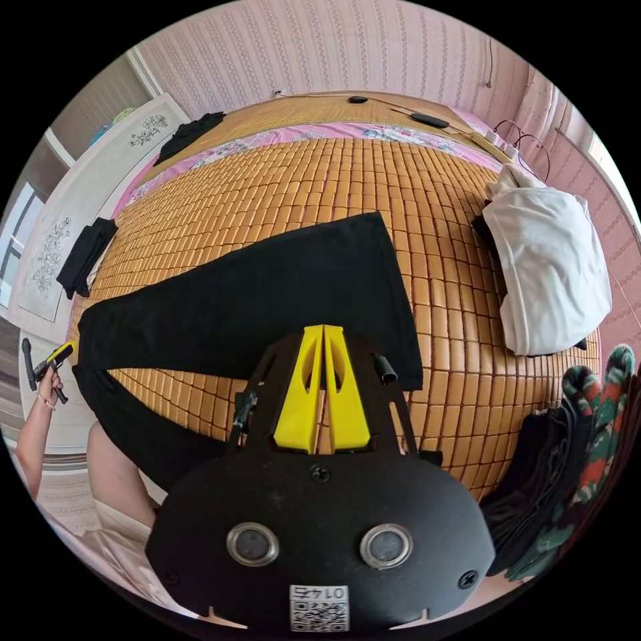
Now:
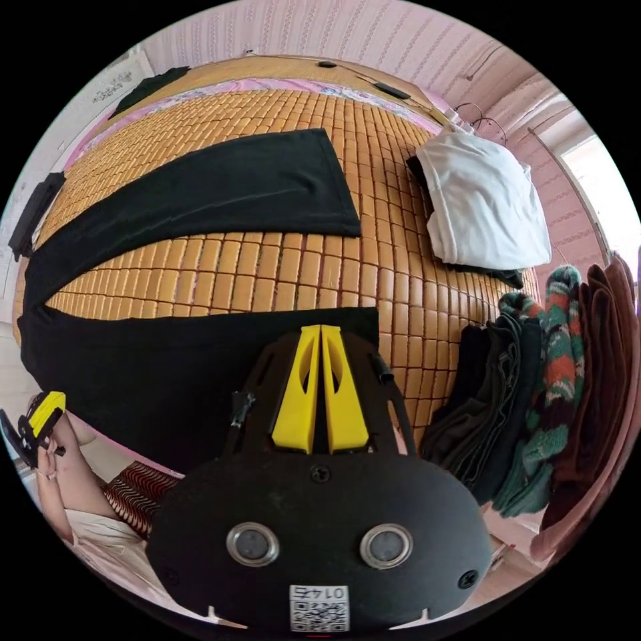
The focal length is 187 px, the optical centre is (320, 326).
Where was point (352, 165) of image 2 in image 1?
[417, 238]
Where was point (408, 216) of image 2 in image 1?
[479, 296]
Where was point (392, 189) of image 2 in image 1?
[462, 263]
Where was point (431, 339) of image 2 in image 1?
[493, 435]
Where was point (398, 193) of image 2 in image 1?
[468, 268]
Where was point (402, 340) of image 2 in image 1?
[465, 441]
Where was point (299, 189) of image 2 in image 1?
[366, 284]
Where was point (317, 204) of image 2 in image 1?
[387, 303]
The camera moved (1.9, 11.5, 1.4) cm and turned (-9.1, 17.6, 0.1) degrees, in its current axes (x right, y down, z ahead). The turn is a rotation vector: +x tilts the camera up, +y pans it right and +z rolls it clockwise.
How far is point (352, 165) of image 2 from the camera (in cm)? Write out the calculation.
In image 1: (417, 238)
Lens distortion: too large to triangulate
Depth by eye ≈ 29.6 cm
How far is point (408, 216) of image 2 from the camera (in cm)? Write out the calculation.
In image 1: (479, 296)
Lens distortion: too large to triangulate
Depth by eye ≈ 30.4 cm
